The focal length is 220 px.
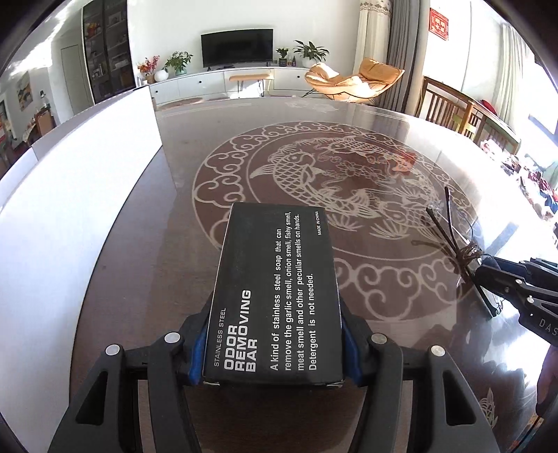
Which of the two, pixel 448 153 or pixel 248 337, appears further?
pixel 448 153

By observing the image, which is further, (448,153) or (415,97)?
(415,97)

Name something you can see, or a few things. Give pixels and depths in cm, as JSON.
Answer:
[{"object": "black box", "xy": [275, 293], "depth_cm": 9.7}]

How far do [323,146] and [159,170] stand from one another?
0.21 m

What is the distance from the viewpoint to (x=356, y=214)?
7.07 inches

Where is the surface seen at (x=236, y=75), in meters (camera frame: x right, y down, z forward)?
(-0.438, -1.973, 1.962)

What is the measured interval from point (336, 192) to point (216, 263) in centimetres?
12.9

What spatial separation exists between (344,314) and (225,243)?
0.229 ft

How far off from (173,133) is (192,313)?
313 mm

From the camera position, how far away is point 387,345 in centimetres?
6.6

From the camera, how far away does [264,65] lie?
2.02 metres

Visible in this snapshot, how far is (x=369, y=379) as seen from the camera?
5.7 cm

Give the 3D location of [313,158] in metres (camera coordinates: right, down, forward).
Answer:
(0.046, -0.099, 0.238)

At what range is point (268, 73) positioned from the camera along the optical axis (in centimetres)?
198.0

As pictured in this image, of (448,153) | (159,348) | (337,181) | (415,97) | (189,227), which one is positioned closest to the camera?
(159,348)

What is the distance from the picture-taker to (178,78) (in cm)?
188.3

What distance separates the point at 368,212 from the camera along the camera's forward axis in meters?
0.18

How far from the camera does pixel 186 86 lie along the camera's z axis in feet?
6.50
